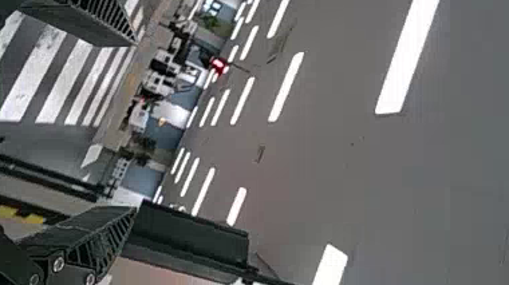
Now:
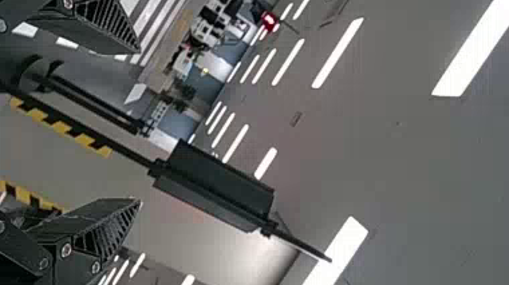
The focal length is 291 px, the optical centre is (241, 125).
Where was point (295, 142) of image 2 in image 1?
[262, 178]
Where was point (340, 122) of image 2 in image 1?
[301, 151]
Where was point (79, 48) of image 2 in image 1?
[24, 119]
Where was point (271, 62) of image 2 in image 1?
[226, 102]
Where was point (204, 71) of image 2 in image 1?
[161, 121]
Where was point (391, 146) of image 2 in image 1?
[352, 167]
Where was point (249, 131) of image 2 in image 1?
[217, 174]
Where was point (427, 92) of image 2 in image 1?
[371, 112]
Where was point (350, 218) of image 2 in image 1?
[328, 246]
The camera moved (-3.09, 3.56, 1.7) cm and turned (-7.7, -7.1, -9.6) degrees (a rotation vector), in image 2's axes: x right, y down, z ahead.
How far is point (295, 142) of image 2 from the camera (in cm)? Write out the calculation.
Match in image 1: (262, 178)
Lens distortion: small
With the camera's turn undone = (262, 178) rotated by (7.7, 7.1, 9.6) degrees = (292, 145)
Parallax in x = 292 - 295 = -3 px, too small to triangulate
Depth ~ 395.9 cm
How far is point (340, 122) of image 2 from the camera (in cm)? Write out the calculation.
Match in image 1: (301, 151)
Lens distortion: small
With the camera's turn undone = (301, 151) rotated by (7.7, 7.1, 9.6) degrees = (337, 125)
Parallax in x = 337 - 340 = -3 px, too small to triangulate
Depth ~ 323.9 cm
